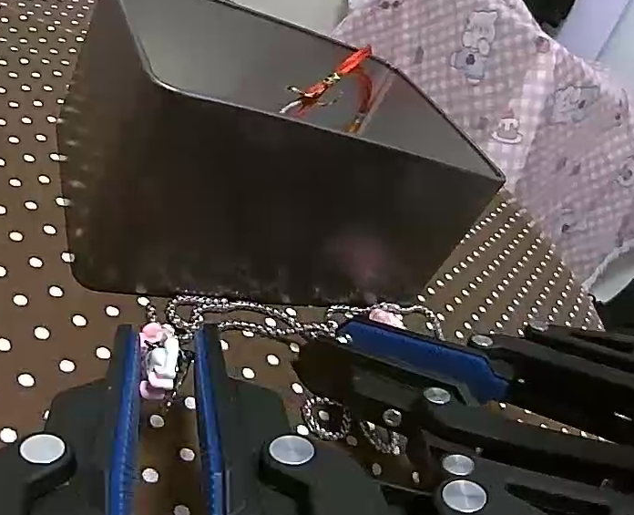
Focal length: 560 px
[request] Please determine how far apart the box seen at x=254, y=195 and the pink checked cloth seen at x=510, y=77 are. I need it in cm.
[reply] 81.4
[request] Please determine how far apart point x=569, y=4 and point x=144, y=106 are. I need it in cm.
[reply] 155.9
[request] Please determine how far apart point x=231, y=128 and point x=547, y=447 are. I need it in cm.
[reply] 10.6
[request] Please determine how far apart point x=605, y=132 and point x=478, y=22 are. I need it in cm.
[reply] 33.6
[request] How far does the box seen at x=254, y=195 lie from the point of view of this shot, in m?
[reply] 0.151
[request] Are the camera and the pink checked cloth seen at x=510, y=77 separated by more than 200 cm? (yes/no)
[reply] No
